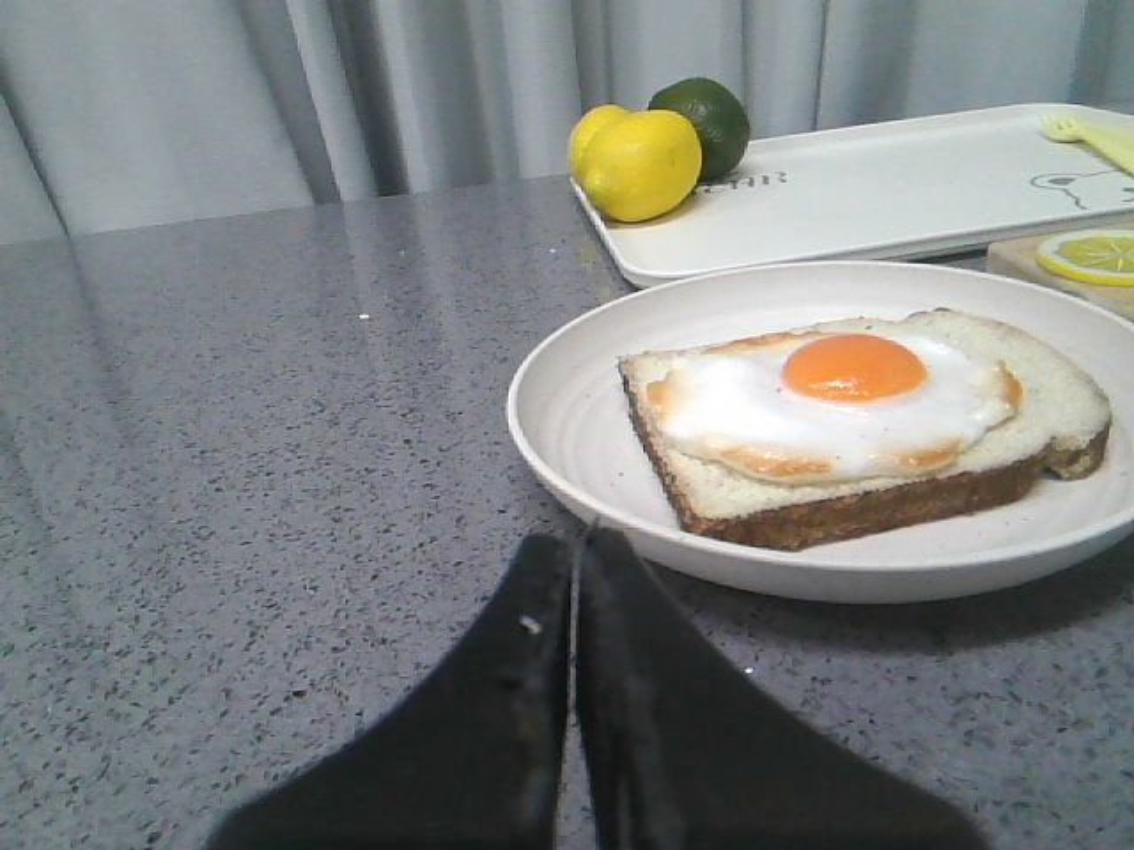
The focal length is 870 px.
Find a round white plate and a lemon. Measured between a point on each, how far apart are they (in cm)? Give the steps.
Round white plate: at (569, 424), depth ≈ 29.4 cm
Lemon: at (640, 167), depth ≈ 49.9 cm
Offset in the image plane ≈ 14.4 cm
Depth offset = 49.9 - 29.4 = 20.5 cm
Distance = √(offset in the image plane² + depth offset²) = √(14.4² + 20.5²) = 25.1 cm
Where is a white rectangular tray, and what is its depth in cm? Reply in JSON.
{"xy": [939, 185], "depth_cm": 53.4}
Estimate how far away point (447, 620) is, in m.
0.226
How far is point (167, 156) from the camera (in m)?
0.655
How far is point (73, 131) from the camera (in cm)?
64.4
